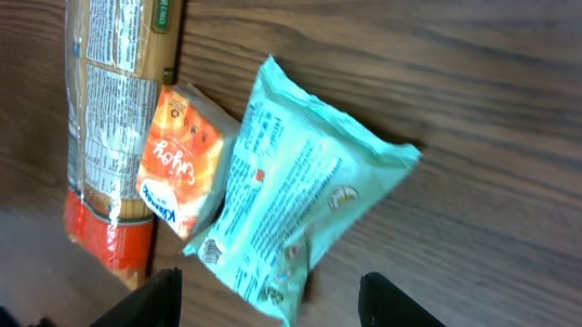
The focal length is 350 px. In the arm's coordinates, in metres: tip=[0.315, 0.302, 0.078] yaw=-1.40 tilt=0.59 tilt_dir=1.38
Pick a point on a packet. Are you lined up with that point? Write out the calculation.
Packet: at (314, 170)
Going straight down, the gripper lands at: (359, 208)
Gap right in the picture ≈ -0.017 m
Gap up in the picture ≈ 0.017 m
Picture right, in the arm's axes = (cos(yaw), sin(yaw)) = (cos(-1.40), sin(-1.40)) = (0.170, -0.985)
Picture up, in the arm's axes = (-sin(yaw), cos(yaw)) = (0.985, 0.170)
Move = gap right × picture right + gap up × picture up = -0.017 × (0.170, -0.985) + 0.017 × (0.985, 0.170) = (0.014, 0.020) m
New position = tip + move = (0.315, 0.302) + (0.014, 0.020) = (0.329, 0.322) m
Length of the move = √(0.014² + 0.020²) = 0.024 m
Lined up (within 0.02 m)? 0.024 ≥ 0.02, so no
